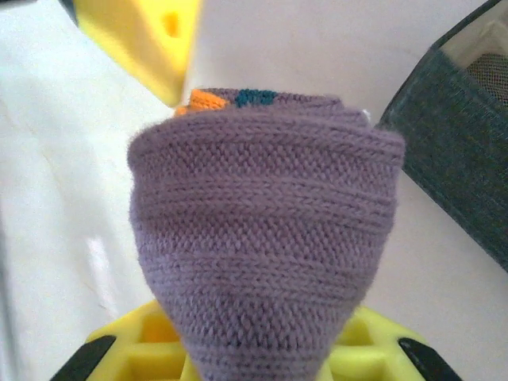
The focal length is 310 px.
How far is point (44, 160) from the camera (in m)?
0.287
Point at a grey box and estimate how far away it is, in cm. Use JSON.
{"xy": [460, 143], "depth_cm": 19.2}
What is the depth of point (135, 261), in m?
0.250
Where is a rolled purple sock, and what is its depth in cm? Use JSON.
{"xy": [266, 238], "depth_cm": 5.2}
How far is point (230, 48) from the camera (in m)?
0.321
